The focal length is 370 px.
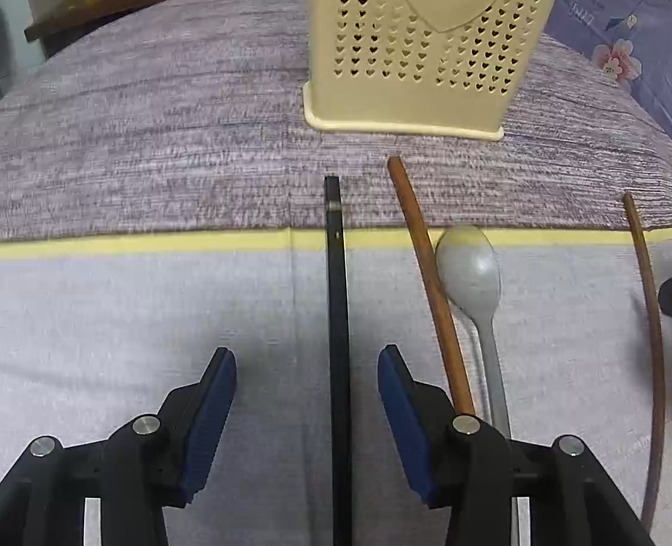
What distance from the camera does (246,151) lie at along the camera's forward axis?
0.624 ft

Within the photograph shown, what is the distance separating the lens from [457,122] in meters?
0.210

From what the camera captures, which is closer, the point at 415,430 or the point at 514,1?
the point at 415,430

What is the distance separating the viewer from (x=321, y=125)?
204 mm

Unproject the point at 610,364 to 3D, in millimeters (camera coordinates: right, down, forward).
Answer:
(131, 44, 136)

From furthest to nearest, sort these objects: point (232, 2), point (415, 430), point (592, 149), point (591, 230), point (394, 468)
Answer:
point (232, 2)
point (592, 149)
point (591, 230)
point (394, 468)
point (415, 430)

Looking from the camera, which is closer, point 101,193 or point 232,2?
point 101,193

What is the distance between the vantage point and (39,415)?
102 mm

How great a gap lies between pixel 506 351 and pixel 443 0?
0.164 meters

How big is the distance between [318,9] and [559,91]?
0.917 feet

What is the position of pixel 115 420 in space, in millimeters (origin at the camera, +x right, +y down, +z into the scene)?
(-79, 55, 109)

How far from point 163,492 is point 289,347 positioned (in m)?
0.076

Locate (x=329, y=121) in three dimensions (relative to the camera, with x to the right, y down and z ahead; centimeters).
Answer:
(-0.3, -8.9, 20.5)

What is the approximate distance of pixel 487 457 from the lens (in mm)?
66

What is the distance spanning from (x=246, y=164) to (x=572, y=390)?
19.2 cm

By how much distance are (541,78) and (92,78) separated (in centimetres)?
43.8

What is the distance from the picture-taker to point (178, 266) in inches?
5.80

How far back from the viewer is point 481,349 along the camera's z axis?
0.452 ft

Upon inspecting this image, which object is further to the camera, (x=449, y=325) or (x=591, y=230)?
(x=591, y=230)

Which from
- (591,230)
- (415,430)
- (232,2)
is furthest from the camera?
(232,2)

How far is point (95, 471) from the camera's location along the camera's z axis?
60mm

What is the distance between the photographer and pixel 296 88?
9.22 inches

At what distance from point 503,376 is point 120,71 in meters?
0.354
